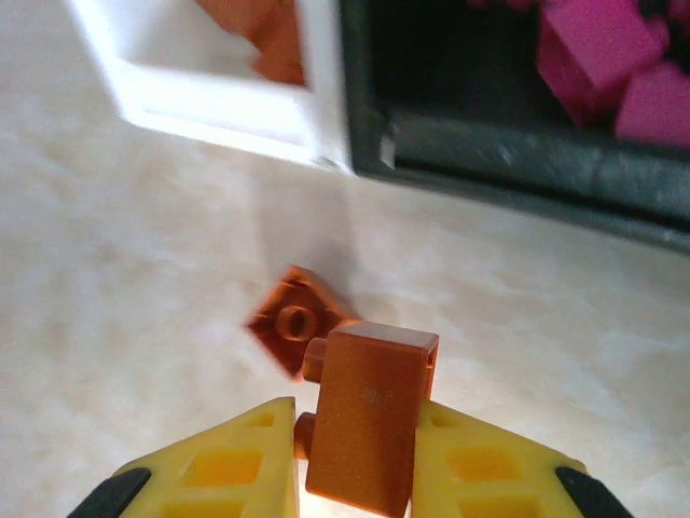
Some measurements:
Distance of the orange brick at (372, 433) from the lens?
(A) 0.039 m (B) 0.077 m
B
From where this photo was taken, how far away is the surface at (179, 249)?
(A) 0.941 m (B) 0.214 m (C) 0.448 m
B
Between the orange brick at (372, 433) and the surface at (280, 321), how far is it?
(A) 0.199 m (B) 0.091 m
B
Is the surface at (161, 315) or is the surface at (280, 321) the farther one from the camera?
(A) the surface at (161, 315) (B) the surface at (280, 321)
A
How far from the camera would you say the surface at (605, 404) is?
(A) 0.328 m (B) 0.213 m (C) 0.090 m (D) 0.138 m
D
Straight-line distance, the surface at (668, 181) to the surface at (605, 404)?
(A) 0.148 m (B) 0.074 m (C) 0.295 m (D) 0.037 m
B
Along the viewing direction, how far away is the surface at (623, 128)?
(A) 0.171 m (B) 0.117 m
B
Depth reading at the surface at (598, 134)?
(A) 0.111 m (B) 0.249 m (C) 0.166 m
A
